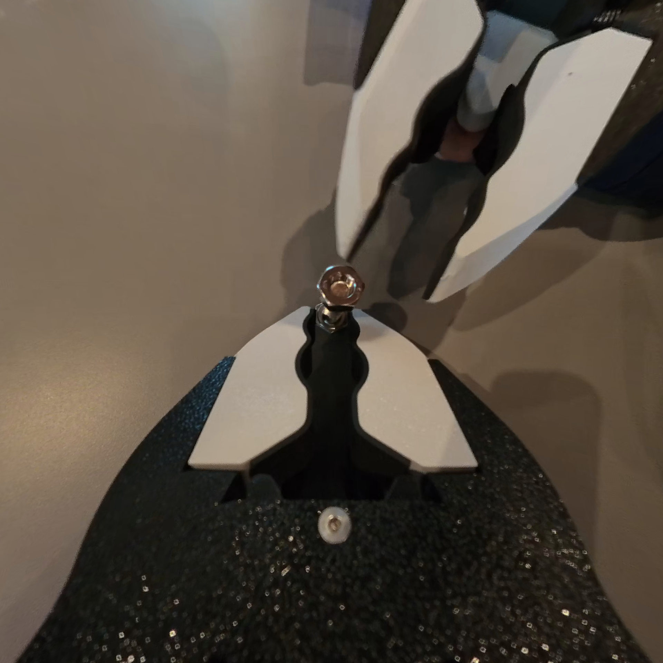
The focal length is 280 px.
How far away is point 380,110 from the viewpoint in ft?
0.308

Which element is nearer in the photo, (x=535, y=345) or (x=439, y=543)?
(x=439, y=543)

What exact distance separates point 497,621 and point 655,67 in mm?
141

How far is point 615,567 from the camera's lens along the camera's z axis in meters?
0.130

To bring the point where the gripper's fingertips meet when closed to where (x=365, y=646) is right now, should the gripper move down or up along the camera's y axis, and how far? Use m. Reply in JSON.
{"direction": "down", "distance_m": 0.052}

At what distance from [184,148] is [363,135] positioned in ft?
0.426

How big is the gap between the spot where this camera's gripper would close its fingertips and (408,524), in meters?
0.105

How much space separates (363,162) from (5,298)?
178mm

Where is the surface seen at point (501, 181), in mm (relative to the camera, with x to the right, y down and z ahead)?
(55, -48, 89)

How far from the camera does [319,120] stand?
184 mm

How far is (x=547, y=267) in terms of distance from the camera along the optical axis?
6.75 inches

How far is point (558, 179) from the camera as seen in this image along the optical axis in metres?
0.086

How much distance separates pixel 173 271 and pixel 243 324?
4.7 cm

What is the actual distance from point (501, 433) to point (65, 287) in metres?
0.194

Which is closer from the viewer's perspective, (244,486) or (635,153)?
(244,486)

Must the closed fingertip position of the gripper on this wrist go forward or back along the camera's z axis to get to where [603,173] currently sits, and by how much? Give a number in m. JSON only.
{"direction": "forward", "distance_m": 0.032}

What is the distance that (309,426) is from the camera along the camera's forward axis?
72 mm

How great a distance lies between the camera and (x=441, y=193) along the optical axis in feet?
0.586

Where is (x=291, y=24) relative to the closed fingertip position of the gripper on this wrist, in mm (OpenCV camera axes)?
(-29, -218, 62)

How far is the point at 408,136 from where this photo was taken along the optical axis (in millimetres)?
93

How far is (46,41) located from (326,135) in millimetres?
188

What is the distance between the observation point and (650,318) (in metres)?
0.169

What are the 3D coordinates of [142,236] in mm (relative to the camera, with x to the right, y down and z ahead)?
(-102, -51, 150)

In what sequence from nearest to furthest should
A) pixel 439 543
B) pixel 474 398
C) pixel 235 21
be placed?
pixel 439 543 < pixel 474 398 < pixel 235 21

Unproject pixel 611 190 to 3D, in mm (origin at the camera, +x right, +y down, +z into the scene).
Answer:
(188, -95, 187)

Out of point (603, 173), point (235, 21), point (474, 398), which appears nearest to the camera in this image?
point (474, 398)
